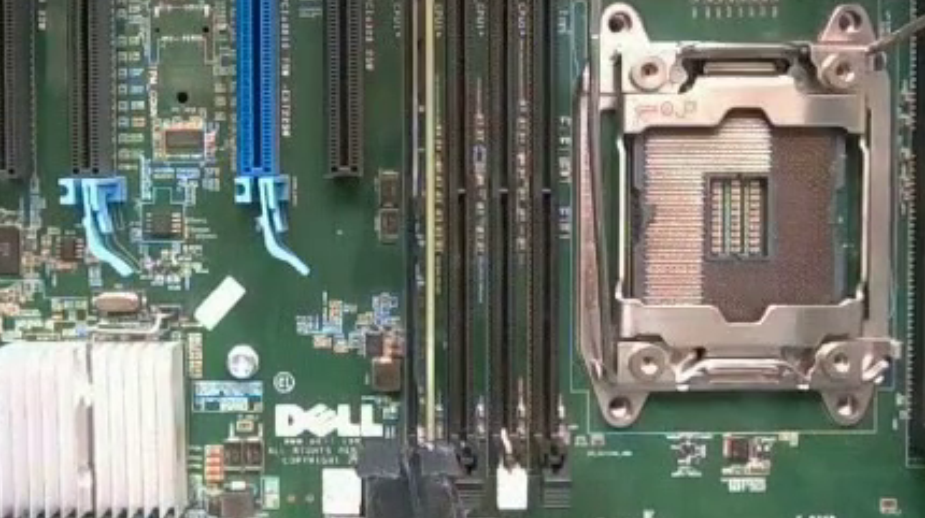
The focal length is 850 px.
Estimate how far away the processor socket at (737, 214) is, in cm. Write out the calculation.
Actual span: about 8.3 cm
Endpoints: (737, 46), (737, 390)
Apparent span = 390 - 46 = 344 px
Depth = focal length * actual span / apparent span = 850 * 8.3 / 344 = 20.5 cm
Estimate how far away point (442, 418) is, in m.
0.206
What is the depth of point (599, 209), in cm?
19.7
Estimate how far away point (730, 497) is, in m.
0.209
